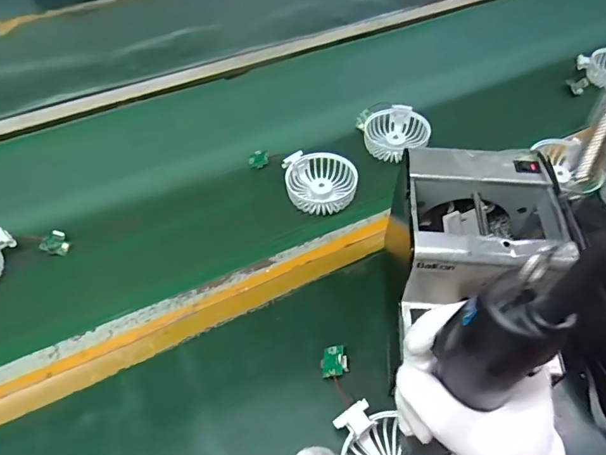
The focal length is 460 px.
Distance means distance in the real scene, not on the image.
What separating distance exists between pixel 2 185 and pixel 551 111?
0.843 meters

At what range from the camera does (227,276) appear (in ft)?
1.675

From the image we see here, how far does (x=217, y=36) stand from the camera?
863mm

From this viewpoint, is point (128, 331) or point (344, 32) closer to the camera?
point (128, 331)

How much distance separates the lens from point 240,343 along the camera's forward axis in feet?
1.494

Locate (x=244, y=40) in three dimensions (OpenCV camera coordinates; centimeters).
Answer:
(-10.8, -34.1, 85.4)

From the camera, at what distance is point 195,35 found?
86.0 centimetres

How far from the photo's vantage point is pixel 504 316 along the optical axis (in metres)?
0.184

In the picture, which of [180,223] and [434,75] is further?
[434,75]

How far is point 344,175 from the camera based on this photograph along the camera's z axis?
0.582 meters

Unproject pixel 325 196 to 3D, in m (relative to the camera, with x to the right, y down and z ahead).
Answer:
(0.028, -0.038, 0.576)

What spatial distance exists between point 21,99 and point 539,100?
0.823 meters

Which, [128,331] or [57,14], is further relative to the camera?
[57,14]

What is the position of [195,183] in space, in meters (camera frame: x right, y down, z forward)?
(-0.142, -0.058, 0.615)

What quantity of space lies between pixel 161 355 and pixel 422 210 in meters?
0.287

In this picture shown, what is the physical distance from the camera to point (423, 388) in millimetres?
236

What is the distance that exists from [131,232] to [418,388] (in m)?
0.455

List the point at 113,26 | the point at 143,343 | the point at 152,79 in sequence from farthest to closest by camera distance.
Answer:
1. the point at 113,26
2. the point at 152,79
3. the point at 143,343

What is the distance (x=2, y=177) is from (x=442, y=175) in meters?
0.648

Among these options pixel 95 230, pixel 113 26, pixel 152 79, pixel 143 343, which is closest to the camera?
pixel 143 343

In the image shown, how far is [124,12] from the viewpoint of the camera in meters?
0.947

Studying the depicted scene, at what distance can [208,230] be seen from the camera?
618 mm

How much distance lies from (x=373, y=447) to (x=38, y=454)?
11.42 inches
